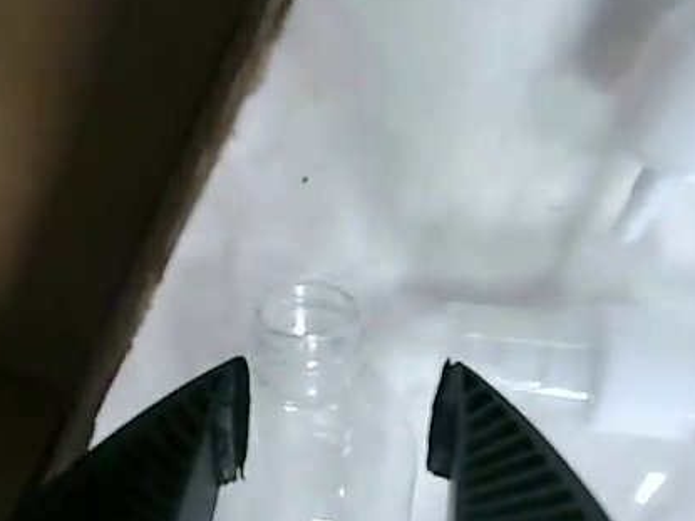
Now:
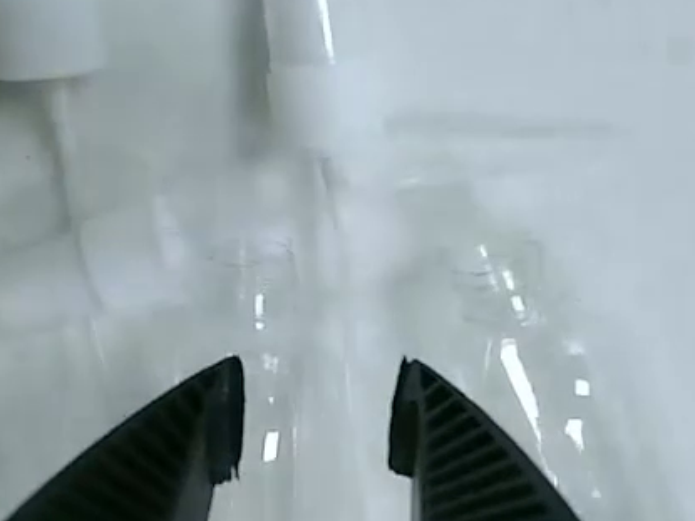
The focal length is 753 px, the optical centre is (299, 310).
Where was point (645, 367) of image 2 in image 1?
out of view
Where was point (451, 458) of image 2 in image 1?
on the gripper
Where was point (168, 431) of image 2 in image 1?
on the gripper
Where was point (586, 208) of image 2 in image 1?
out of view
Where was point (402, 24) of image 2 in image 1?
out of view
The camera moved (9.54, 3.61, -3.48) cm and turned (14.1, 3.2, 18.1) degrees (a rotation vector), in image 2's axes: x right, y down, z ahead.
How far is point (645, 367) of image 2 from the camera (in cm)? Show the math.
Same point in image 1: out of view, so can't triangulate
Depth ≈ 20.2 cm
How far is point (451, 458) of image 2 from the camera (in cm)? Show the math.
Same point in image 1: it moves with the camera, so can't triangulate
Depth ≈ 11.2 cm
